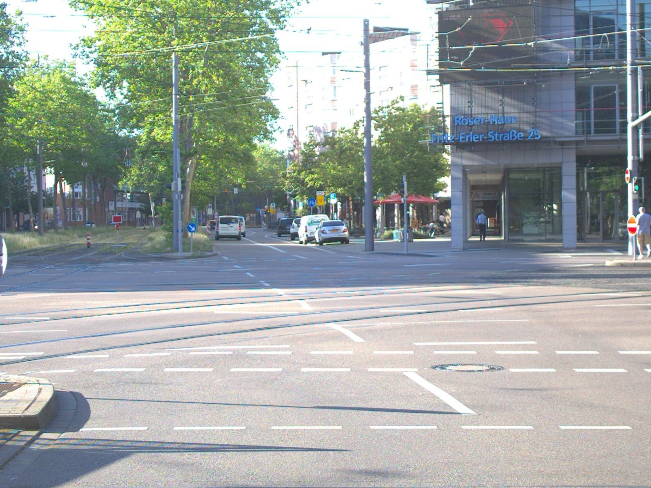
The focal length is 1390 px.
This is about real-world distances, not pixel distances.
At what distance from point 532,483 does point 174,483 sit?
2102mm

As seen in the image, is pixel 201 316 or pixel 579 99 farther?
pixel 579 99

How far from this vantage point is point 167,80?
2653 inches

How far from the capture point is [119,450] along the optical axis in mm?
9393

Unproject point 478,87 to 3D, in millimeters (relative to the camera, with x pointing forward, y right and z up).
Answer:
(64563, 7069, 7187)

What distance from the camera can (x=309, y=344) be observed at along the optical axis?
17.1 meters

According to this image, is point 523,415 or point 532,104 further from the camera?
point 532,104

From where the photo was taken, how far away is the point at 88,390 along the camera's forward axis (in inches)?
495

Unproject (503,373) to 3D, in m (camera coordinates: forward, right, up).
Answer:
(14.24, 1.81, -1.31)

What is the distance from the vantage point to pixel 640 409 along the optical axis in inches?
450

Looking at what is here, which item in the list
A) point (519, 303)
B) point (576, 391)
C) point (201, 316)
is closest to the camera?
point (576, 391)

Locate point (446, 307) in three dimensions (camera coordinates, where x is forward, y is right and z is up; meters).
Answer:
(24.20, 2.09, -1.09)

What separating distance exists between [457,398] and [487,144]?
53.0 metres

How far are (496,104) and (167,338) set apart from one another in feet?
155

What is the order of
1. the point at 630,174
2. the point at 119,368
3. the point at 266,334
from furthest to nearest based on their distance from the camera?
the point at 630,174 → the point at 266,334 → the point at 119,368

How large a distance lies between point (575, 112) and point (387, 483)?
2211 inches

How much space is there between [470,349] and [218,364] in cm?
324

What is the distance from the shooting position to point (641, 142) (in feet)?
204

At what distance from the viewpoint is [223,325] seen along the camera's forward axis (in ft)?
67.9

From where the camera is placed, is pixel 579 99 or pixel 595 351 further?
pixel 579 99

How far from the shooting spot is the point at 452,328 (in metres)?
19.3

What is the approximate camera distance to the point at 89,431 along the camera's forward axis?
10.3 m

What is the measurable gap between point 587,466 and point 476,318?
1233cm
